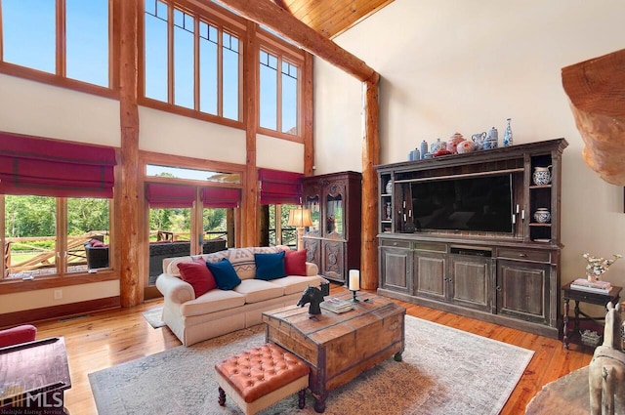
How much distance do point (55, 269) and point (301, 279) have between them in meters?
3.36

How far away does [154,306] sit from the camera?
4340 mm

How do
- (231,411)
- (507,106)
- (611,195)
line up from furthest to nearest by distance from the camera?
(507,106), (611,195), (231,411)

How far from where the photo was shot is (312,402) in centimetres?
219

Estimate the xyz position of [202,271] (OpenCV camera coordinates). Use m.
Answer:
(-1.32, 0.77, 3.46)

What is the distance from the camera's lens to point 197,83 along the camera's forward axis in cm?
529

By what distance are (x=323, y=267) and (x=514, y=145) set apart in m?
3.76

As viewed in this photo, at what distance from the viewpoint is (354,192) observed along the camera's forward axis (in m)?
5.59

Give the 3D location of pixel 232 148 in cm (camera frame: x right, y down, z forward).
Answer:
(-154, -114, 561)

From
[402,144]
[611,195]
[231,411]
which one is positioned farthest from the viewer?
[402,144]

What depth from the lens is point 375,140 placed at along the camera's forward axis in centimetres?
539

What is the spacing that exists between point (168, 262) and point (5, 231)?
6.63ft

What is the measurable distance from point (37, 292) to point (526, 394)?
545 cm

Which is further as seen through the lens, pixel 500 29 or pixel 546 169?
pixel 500 29

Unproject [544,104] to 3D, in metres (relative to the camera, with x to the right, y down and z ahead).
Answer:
(2.97, -1.31, 3.70)

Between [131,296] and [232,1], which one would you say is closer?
[232,1]

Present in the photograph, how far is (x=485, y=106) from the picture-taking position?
165 inches

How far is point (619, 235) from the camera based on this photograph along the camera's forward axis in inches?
128

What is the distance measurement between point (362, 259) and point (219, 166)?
3.19m

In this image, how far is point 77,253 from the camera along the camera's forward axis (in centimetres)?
409

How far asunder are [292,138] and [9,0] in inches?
181

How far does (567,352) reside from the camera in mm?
2879

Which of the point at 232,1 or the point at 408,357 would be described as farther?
the point at 232,1
